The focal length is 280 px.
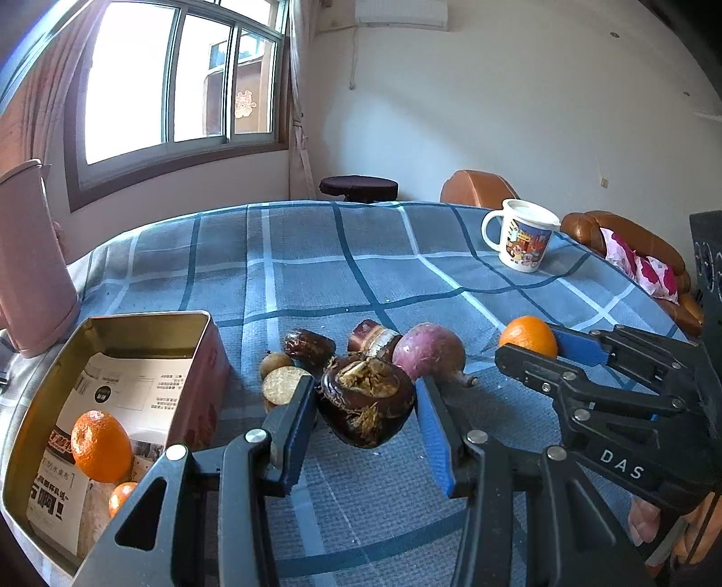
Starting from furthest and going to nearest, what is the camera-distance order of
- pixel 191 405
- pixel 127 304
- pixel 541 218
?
pixel 541 218
pixel 127 304
pixel 191 405

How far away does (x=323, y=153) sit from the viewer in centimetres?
230.3

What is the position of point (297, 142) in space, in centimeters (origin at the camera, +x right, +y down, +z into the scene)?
(-56.8, -145.3, 201.5)

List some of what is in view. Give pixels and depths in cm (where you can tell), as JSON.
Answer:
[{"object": "water chestnut", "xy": [367, 400]}, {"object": "date", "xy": [309, 346], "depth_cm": 18.8}, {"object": "passion fruit", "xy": [429, 352], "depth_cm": 16.7}, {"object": "tin box", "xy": [199, 357], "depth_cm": 14.5}]

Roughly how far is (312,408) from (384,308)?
18.6 centimetres

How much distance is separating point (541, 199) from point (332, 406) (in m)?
2.814

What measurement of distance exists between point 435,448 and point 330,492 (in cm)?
8.2

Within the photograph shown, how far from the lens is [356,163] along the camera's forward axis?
91.37 inches

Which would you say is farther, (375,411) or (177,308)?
(177,308)

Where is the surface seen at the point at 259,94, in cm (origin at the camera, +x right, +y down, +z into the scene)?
(-83.9, -174.5, 160.7)

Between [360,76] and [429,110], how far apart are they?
2.303 feet

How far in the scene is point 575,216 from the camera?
182.5cm

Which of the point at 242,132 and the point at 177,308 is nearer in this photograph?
the point at 177,308

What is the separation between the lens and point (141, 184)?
0.831 m

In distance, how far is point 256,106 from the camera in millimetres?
1644

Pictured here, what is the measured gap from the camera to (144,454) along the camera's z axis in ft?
0.393

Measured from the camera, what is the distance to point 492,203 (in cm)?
116.2

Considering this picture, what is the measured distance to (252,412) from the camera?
0.166m
